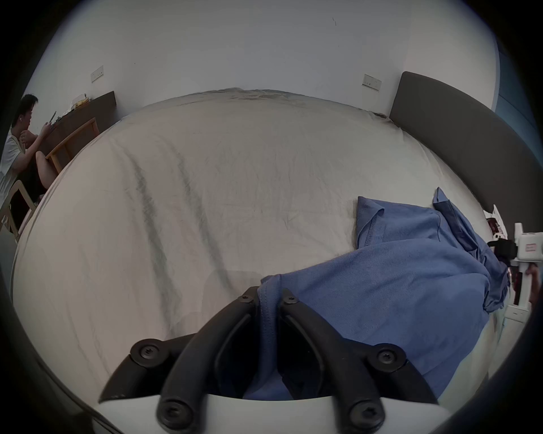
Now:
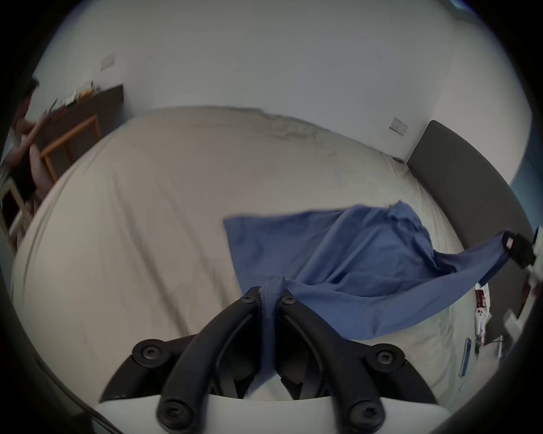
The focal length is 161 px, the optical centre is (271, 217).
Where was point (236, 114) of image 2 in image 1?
[216, 93]
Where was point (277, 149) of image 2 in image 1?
[248, 103]
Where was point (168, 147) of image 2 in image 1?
[158, 117]
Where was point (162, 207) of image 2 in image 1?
[151, 137]
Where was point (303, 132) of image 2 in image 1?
[276, 96]
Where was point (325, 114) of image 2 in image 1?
[298, 81]
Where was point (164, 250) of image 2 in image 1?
[147, 151]
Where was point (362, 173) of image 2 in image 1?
[332, 113]
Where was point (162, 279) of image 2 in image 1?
[141, 162]
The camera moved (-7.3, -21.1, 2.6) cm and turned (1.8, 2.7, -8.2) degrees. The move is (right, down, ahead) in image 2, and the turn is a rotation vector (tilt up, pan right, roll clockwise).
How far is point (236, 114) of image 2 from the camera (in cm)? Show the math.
In image 1: (216, 93)
Lens distortion: too large to triangulate
Depth by eye: about 72.3 cm
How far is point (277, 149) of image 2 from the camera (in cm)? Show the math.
In image 1: (248, 103)
Lens distortion: too large to triangulate
Depth by eye: about 51.6 cm
